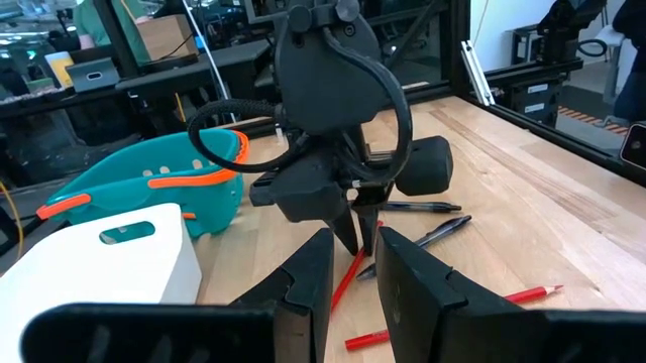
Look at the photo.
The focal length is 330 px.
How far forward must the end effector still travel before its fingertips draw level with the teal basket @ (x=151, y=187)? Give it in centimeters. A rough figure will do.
About 23 centimeters, forward only.
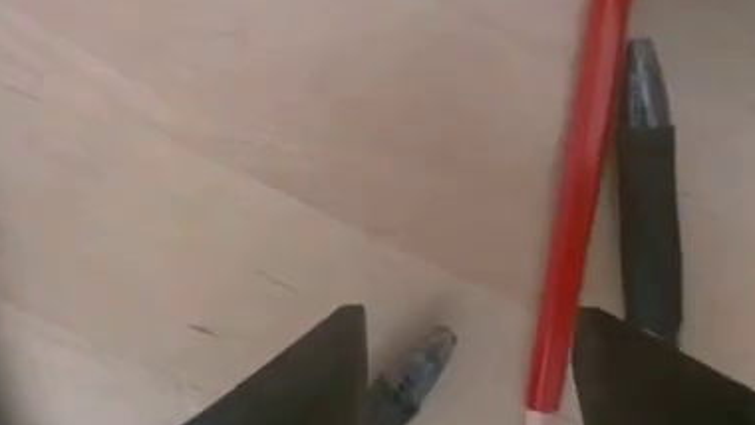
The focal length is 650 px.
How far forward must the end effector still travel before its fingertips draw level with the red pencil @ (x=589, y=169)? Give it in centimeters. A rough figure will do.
About 3 centimeters, forward only.
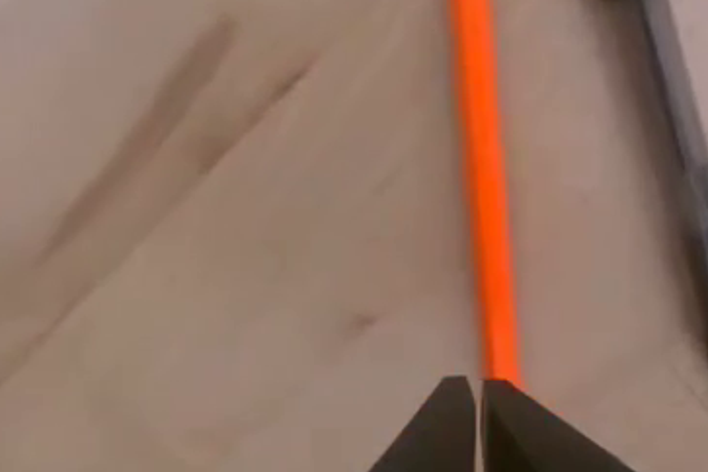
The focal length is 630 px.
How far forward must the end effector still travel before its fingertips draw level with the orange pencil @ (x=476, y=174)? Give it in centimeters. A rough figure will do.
About 4 centimeters, forward only.
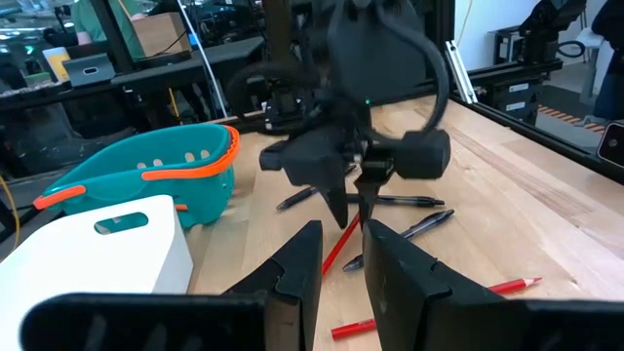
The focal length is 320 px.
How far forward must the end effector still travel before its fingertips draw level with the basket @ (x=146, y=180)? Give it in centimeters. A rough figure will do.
About 23 centimeters, forward only.
